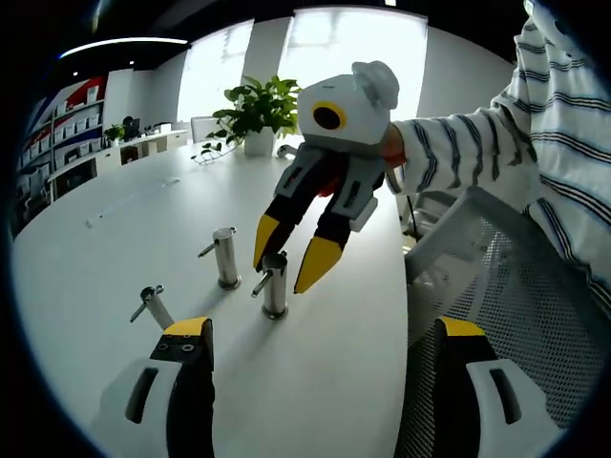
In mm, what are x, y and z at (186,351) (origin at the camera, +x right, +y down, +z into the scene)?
(-57, 51, 61)

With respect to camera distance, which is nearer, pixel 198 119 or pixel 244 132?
pixel 244 132

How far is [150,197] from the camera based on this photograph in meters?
0.343

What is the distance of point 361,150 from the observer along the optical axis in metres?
0.160

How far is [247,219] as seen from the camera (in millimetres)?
326

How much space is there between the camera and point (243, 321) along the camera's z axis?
169mm

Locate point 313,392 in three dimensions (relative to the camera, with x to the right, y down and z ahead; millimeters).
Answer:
(-5, 125, 122)

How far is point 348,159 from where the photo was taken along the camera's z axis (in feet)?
0.562

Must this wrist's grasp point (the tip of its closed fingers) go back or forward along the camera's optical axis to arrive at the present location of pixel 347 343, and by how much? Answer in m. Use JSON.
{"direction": "forward", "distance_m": 0.051}

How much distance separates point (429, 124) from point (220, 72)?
368.1 cm

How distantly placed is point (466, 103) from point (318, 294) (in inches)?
104.94

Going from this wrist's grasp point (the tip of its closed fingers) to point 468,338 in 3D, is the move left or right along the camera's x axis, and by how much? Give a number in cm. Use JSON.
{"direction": "right", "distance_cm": 7.0}

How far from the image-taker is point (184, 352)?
0.198 ft

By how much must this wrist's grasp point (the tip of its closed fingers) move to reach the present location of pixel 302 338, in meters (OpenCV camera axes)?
(-0.019, 0.037, 0.050)

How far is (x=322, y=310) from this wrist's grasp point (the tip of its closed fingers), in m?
0.085

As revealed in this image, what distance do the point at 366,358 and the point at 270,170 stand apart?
582 millimetres

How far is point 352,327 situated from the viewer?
0.601 feet

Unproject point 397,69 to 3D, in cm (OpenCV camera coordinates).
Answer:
(90.6, -191.0, 164.0)

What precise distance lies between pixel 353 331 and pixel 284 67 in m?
2.947

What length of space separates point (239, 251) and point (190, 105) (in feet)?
13.397

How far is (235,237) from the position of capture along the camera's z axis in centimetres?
27.9

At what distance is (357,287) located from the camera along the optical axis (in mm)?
233

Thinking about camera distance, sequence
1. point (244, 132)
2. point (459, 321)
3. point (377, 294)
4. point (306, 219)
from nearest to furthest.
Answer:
point (459, 321), point (377, 294), point (306, 219), point (244, 132)

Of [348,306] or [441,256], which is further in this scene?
[441,256]

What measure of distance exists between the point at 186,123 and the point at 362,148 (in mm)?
4184

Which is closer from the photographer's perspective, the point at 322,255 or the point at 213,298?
the point at 322,255

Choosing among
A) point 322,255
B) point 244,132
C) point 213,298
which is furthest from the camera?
point 244,132
